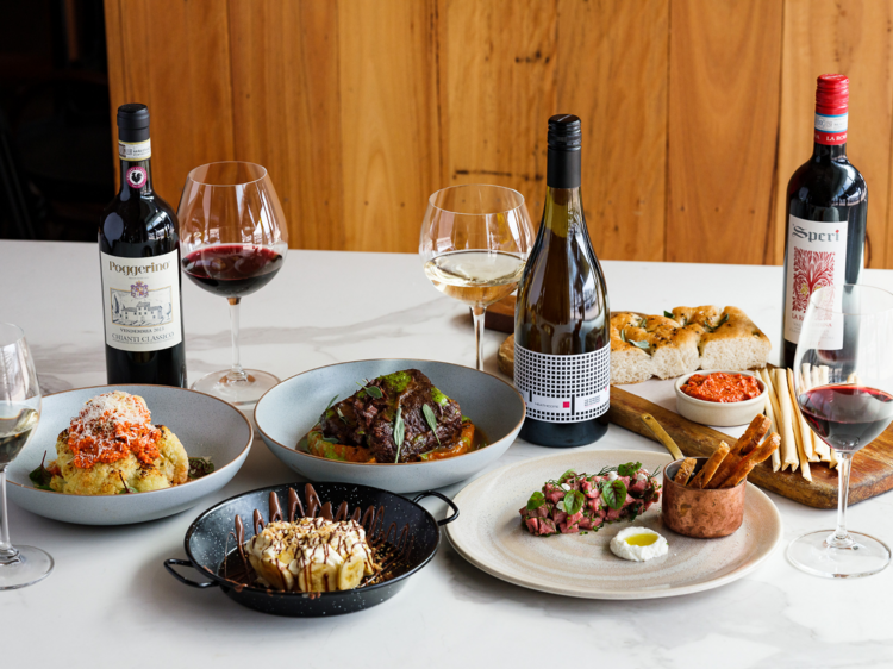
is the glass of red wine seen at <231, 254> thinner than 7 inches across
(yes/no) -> yes
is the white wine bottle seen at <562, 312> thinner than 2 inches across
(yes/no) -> no
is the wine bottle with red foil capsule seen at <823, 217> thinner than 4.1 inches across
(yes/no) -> yes
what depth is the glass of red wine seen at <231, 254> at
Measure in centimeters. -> 147.2
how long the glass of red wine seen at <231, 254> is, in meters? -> 0.230
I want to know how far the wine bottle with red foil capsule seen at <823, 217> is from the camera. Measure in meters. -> 1.433
